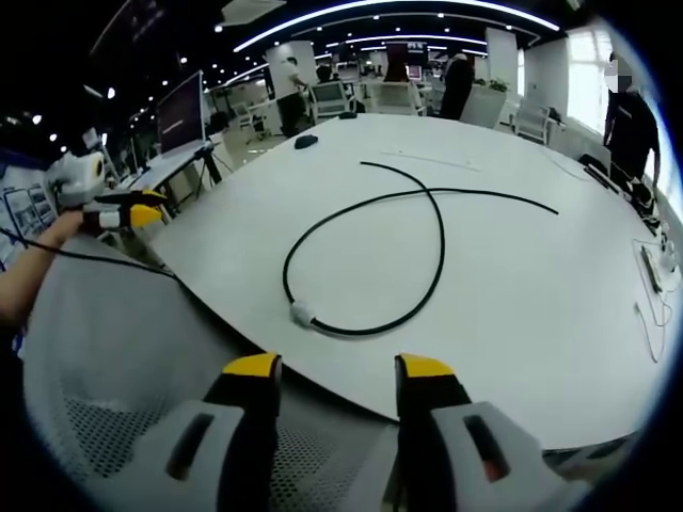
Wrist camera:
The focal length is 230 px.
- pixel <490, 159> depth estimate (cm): 50.9
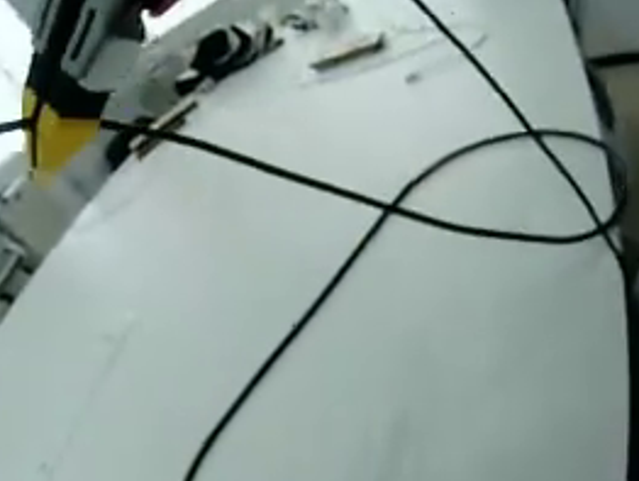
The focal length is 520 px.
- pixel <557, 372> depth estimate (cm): 30.1
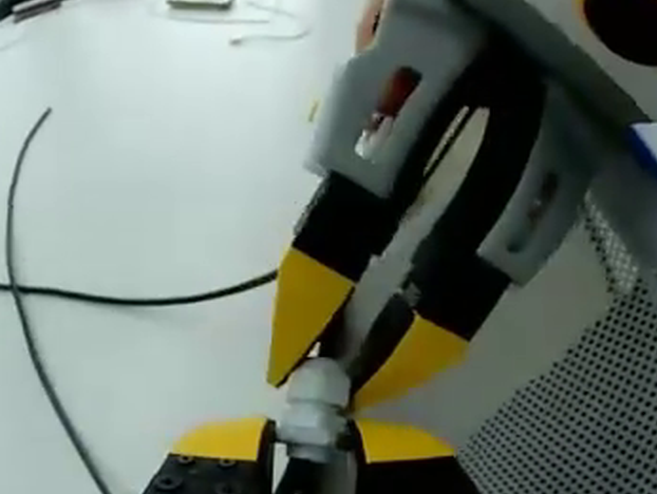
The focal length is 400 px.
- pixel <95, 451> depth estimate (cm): 21.7
